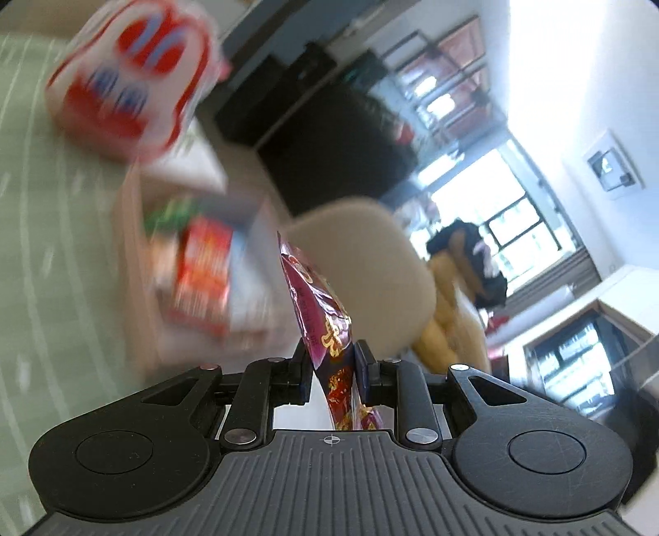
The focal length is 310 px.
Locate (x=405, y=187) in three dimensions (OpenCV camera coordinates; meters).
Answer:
(0.500, -0.565, 1.952)

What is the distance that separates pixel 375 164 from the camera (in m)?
1.92

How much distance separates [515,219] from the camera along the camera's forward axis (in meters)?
3.90

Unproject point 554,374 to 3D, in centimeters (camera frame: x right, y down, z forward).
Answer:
(321.2, 146.3, 337.4)

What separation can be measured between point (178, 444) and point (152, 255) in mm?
251

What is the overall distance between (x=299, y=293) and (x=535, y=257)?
479.6cm

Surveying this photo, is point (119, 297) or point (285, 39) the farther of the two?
point (285, 39)

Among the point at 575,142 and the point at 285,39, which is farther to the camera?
the point at 575,142

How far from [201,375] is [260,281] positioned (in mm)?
295

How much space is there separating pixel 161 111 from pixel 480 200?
14.809ft

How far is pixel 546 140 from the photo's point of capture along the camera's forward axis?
321.0 centimetres

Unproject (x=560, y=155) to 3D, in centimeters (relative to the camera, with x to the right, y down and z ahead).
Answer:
(317.8, -162.1, 314.6)

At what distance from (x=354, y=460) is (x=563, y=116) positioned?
4360 mm

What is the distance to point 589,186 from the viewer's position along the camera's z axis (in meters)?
2.93

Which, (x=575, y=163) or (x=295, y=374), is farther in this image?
(x=575, y=163)

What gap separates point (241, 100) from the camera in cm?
201.2

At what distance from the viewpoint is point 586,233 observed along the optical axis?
3166mm

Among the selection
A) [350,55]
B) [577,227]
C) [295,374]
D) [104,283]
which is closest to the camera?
[295,374]

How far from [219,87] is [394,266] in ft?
9.13

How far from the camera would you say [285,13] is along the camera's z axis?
2.17 metres

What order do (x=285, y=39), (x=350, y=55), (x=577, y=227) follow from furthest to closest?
(x=577, y=227)
(x=285, y=39)
(x=350, y=55)

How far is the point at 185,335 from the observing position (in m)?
0.25

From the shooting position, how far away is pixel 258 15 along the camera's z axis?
87.63 inches
